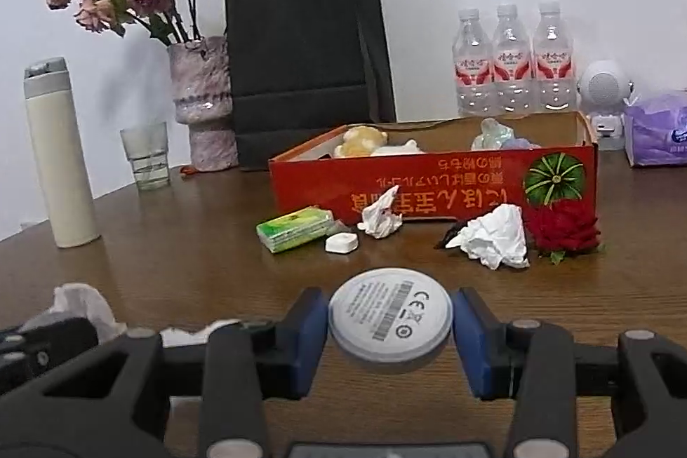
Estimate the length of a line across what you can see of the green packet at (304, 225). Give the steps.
Physical size: about 7.2 cm
Opposite edges: (260, 241), (332, 216)
Apparent size = sqrt((332 - 260)^2 + (241 - 216)^2) = 76 px
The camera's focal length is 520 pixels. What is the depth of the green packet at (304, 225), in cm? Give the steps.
Depth = focal length * physical size / apparent size = 520 * 7.2 / 76 = 49.3 cm
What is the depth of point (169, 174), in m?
0.860
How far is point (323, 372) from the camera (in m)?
0.283
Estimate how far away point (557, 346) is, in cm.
8.6
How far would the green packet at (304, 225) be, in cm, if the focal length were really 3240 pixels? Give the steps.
Depth = focal length * physical size / apparent size = 3240 * 7.2 / 76 = 306.9 cm
